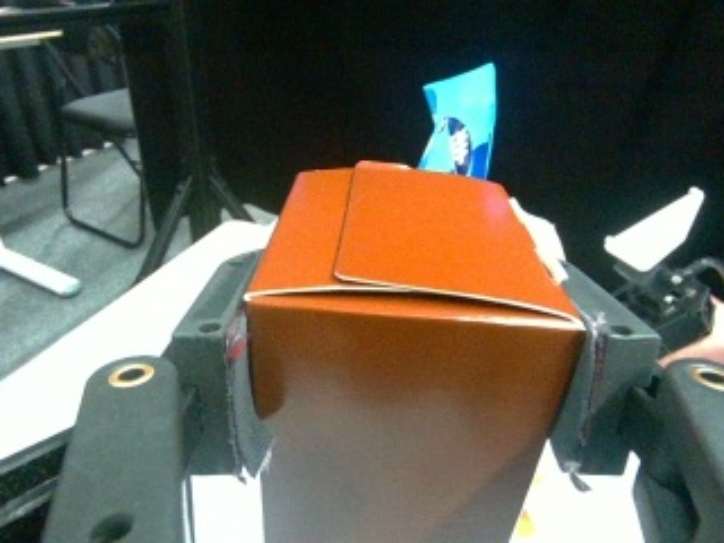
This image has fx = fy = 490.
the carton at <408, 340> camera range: 7.8 cm
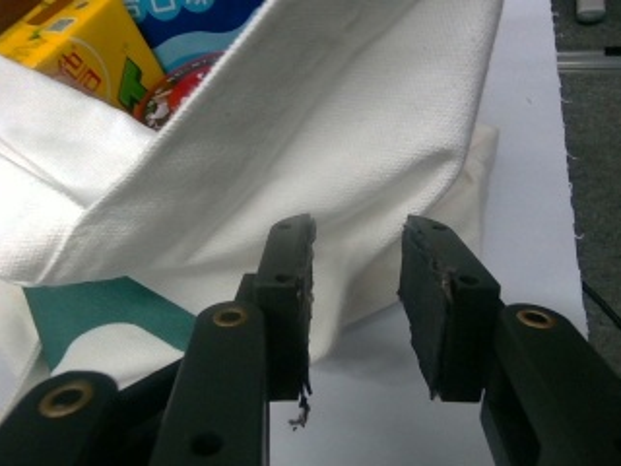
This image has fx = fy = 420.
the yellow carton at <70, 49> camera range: 15.5 cm
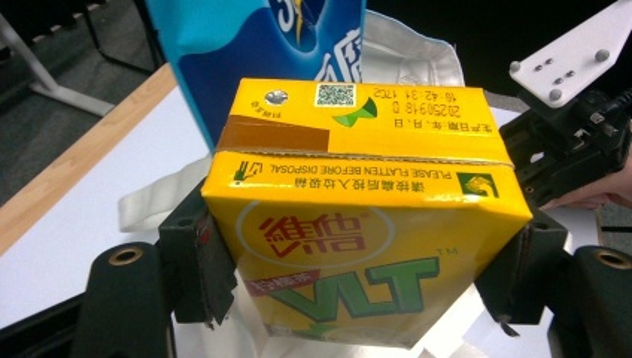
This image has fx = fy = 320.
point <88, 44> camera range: 173.6 cm
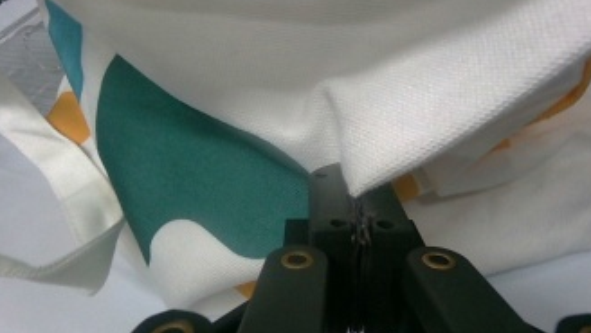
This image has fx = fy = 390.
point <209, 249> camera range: 15.0 cm
